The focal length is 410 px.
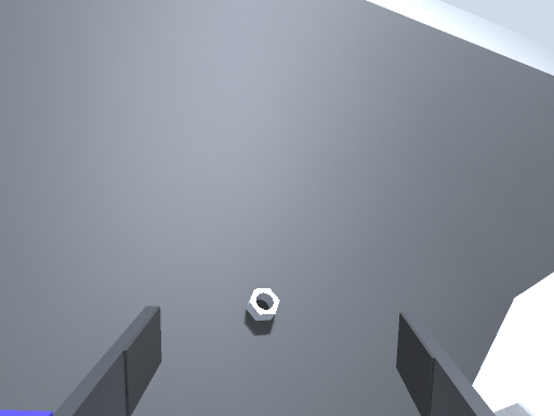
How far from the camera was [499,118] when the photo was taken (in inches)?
16.86

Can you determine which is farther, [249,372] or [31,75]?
[31,75]

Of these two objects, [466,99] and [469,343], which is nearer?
[469,343]

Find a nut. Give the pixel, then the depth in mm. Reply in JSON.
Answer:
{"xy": [267, 299], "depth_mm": 194}

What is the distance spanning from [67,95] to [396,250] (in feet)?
0.716

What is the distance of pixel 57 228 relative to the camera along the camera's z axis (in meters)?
0.186

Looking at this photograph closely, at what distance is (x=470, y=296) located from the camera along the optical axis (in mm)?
244

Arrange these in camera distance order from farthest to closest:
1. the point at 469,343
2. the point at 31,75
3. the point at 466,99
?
the point at 466,99
the point at 31,75
the point at 469,343

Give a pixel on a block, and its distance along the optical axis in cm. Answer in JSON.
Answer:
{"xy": [523, 356], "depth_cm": 18.1}

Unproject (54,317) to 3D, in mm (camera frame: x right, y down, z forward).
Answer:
(-88, 43, 161)

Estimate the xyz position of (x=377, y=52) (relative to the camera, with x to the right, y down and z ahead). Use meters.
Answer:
(0.107, -0.166, 0.437)

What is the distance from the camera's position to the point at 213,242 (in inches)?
8.23

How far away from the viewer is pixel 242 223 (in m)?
0.223

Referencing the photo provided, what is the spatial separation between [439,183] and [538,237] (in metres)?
0.083

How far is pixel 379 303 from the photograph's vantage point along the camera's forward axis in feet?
0.715

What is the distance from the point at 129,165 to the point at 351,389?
16.0 centimetres

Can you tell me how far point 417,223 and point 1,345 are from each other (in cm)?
23.3

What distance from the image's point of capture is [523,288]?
264 millimetres

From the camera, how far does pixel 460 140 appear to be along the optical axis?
0.369 m
